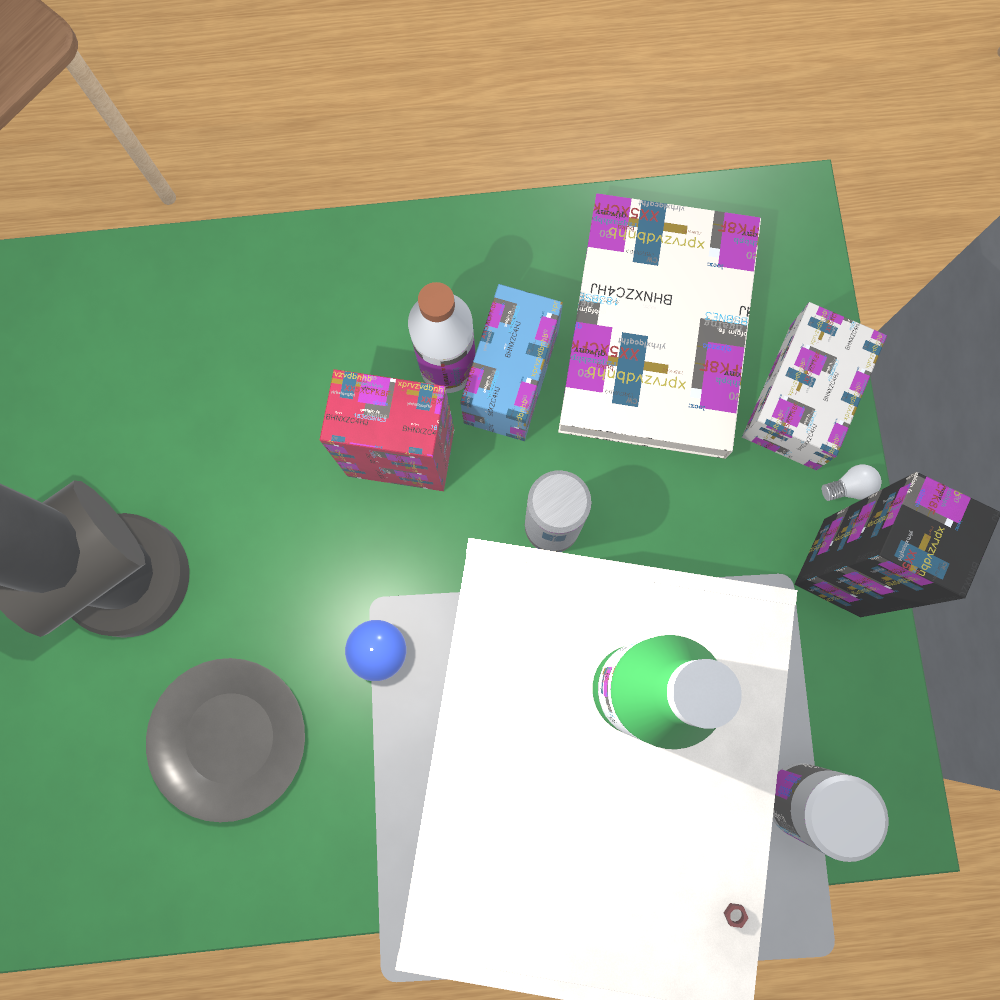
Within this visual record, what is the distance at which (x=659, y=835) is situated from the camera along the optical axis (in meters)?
0.629

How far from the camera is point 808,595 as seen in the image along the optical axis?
2.985 feet

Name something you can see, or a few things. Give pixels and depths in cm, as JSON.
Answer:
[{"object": "book", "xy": [661, 326], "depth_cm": 92.9}]

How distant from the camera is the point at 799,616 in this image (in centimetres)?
90.6

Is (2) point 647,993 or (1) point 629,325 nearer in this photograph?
(2) point 647,993

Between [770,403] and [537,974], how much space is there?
52.6 centimetres

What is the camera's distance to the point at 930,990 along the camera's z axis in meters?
1.560

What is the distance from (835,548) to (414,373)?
1.411ft

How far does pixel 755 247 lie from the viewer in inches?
37.16

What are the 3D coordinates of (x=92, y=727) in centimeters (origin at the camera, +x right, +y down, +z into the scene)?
(-37.9, 21.2, 89.1)

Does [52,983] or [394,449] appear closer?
[394,449]

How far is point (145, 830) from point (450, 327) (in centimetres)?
53.3

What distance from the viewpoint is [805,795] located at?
77.0 centimetres

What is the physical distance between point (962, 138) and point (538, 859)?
1.760 metres

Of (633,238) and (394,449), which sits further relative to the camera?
(633,238)

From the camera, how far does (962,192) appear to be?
5.980 feet

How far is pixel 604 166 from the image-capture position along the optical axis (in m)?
1.837

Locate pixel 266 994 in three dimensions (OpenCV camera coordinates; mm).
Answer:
(-382, 809, 1565)
